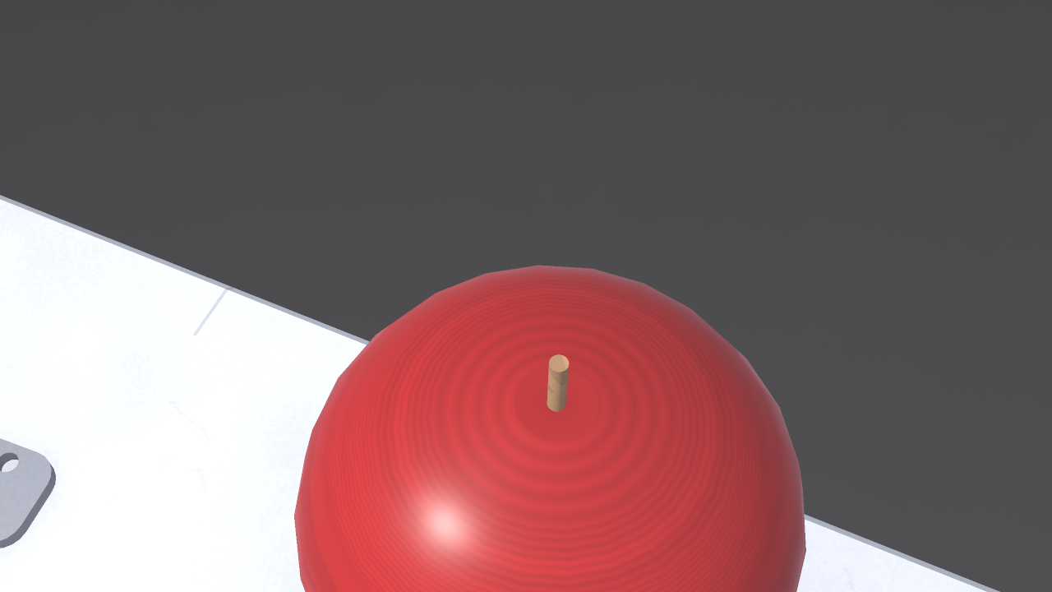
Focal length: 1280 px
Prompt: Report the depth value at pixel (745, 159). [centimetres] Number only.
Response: 118.9

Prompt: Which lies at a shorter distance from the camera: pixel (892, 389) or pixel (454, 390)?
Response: pixel (454, 390)

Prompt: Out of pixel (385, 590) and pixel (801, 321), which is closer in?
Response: pixel (385, 590)

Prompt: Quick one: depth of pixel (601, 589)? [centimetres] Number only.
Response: 16.0

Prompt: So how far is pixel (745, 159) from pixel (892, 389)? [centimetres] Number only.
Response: 26.4

